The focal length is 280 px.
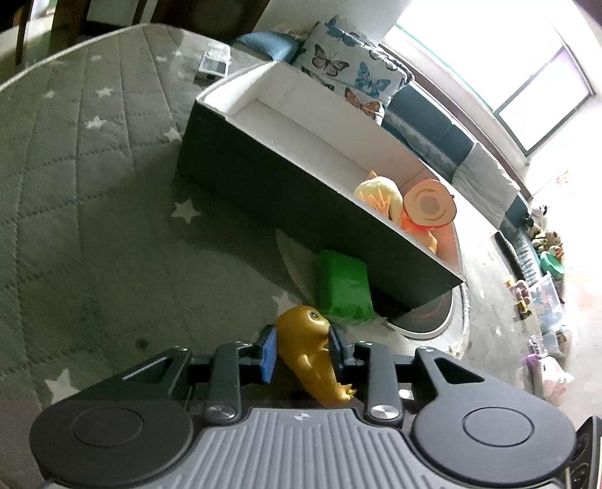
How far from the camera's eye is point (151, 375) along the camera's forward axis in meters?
0.075

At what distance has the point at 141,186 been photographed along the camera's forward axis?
187mm

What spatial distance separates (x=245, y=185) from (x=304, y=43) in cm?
152.2

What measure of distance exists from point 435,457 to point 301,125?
1.210ft

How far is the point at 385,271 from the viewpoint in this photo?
243mm

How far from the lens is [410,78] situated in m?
1.309

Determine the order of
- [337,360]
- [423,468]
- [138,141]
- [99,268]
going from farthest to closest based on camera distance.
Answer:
1. [138,141]
2. [99,268]
3. [337,360]
4. [423,468]

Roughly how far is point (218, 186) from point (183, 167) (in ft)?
0.114

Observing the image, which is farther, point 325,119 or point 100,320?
point 325,119

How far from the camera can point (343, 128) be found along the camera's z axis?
0.328 metres

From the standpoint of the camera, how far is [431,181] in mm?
262

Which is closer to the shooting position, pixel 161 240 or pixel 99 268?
pixel 99 268

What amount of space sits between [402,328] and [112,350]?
24.7cm

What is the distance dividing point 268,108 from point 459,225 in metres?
0.414

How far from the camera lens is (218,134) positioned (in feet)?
0.570

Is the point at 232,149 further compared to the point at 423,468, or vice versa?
the point at 232,149

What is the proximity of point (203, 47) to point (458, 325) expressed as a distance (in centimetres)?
61.4

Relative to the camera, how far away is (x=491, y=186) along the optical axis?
166.7 centimetres

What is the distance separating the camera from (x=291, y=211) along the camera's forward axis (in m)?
0.216

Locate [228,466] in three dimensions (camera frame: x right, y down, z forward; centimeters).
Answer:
(-1.4, 3.9, 4.3)

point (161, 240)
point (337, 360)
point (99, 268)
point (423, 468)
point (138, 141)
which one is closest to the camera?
point (423, 468)

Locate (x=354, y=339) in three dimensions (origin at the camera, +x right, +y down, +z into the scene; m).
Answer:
(0.042, 0.061, 0.222)

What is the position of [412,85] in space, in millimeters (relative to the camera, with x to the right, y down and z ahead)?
(708, -1156, 1437)
